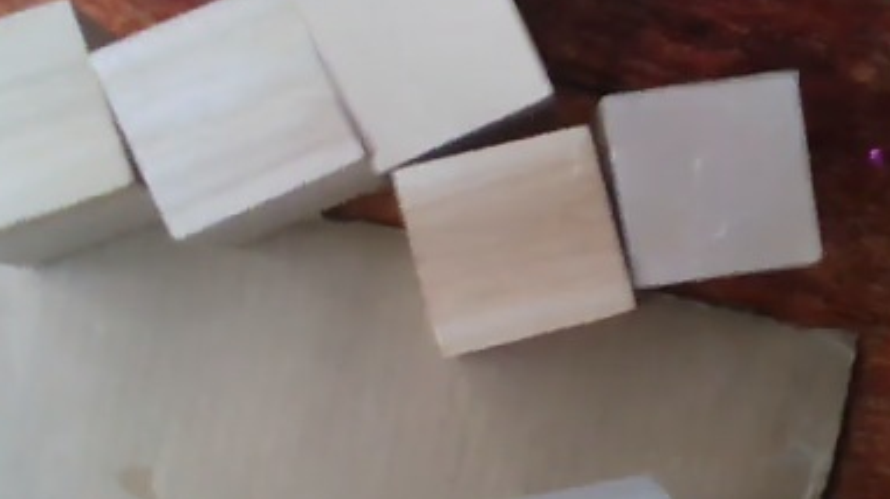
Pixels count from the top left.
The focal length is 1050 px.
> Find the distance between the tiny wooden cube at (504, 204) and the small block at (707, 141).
0.064m
